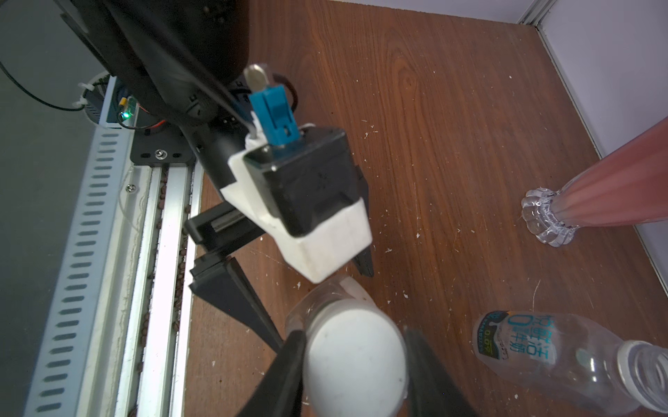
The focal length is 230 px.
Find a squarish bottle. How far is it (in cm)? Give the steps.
Location: (560, 355)
Edge pixels: (560, 398), (589, 319)
Size in pixels = √((589 - 560)² + (398 - 319)²) = 84 px
Physical size ≈ 6.9 cm
Distance from the camera = focal length · physical size / size in pixels = 230 · 6.9 / 84 = 18.9 cm
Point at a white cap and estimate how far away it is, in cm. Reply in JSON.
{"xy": [356, 372], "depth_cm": 8.6}
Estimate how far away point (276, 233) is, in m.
0.087
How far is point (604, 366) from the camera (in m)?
0.176
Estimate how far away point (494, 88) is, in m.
0.496
